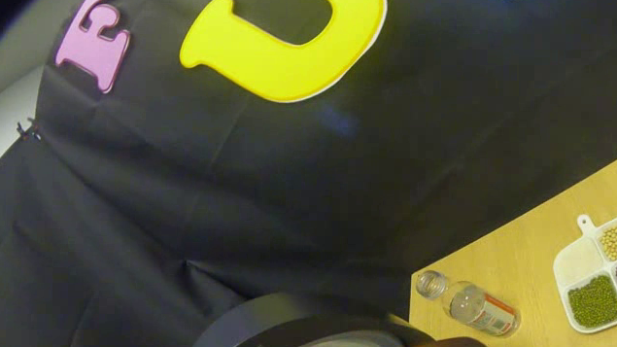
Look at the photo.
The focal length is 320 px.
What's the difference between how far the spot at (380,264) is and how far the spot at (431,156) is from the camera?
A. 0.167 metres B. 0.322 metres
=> A. 0.167 metres
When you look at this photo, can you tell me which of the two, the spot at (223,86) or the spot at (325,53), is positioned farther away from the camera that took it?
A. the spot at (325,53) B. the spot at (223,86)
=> B. the spot at (223,86)
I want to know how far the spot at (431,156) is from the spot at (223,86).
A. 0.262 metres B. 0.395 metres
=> B. 0.395 metres
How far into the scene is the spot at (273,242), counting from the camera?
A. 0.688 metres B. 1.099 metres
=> A. 0.688 metres
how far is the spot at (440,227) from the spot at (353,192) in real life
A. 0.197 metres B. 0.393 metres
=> A. 0.197 metres
